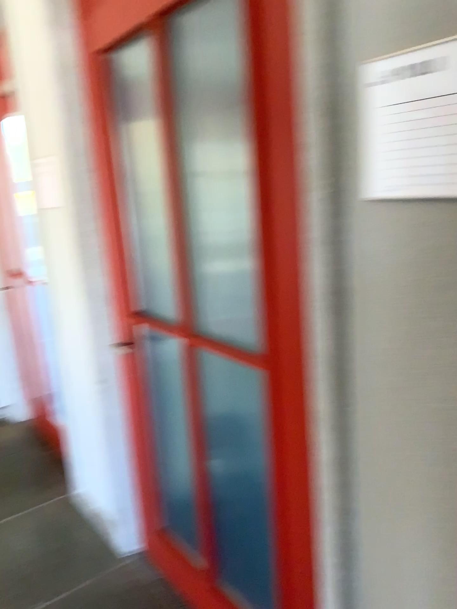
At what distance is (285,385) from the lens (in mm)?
1215

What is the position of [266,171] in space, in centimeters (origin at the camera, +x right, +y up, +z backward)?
(9, 28, -112)

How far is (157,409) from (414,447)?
156 cm

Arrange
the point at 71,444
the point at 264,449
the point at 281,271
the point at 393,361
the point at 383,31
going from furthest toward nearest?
the point at 71,444 → the point at 264,449 → the point at 281,271 → the point at 393,361 → the point at 383,31

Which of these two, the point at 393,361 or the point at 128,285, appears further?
the point at 128,285

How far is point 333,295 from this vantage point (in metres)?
0.92

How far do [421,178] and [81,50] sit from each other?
1.48 m

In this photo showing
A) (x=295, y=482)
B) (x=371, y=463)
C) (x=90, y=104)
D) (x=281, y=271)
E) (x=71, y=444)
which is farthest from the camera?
(x=71, y=444)

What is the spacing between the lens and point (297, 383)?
3.88ft

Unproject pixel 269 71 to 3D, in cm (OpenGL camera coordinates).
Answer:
(9, 47, -105)

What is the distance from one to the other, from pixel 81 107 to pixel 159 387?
1178mm

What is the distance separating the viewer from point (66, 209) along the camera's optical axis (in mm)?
2055

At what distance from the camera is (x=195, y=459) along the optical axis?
208cm

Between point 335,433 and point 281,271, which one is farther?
point 281,271

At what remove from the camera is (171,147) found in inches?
66.0

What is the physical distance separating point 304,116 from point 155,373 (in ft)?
4.92

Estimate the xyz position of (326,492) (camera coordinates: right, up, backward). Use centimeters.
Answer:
(20, -39, -103)

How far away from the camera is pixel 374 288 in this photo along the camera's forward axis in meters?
0.88

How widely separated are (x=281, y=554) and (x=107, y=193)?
4.28 ft

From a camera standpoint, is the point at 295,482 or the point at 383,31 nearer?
the point at 383,31

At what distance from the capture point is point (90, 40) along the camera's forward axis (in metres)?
1.74

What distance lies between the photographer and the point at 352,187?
872 mm

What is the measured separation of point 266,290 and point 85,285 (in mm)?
1097
